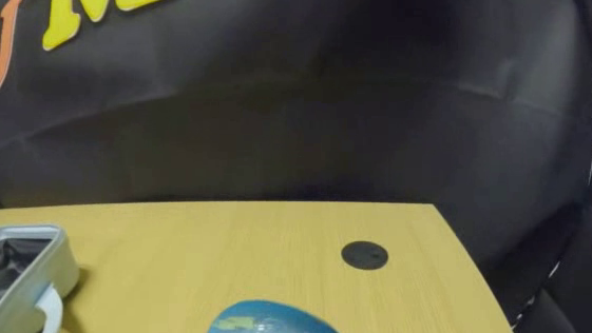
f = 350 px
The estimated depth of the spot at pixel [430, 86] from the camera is 53.3 cm.
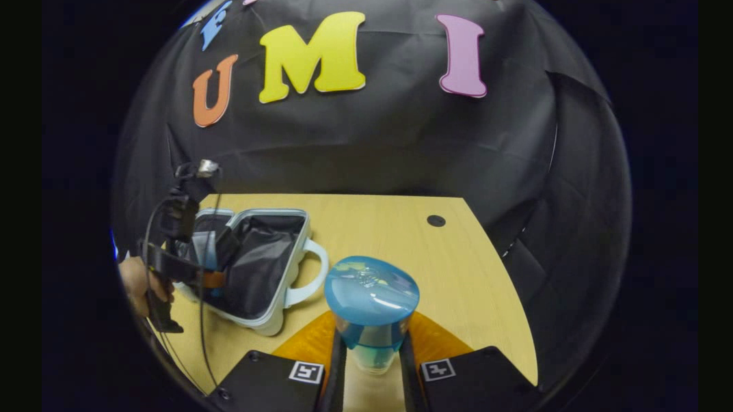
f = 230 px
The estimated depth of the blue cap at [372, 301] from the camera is 7.4 cm.
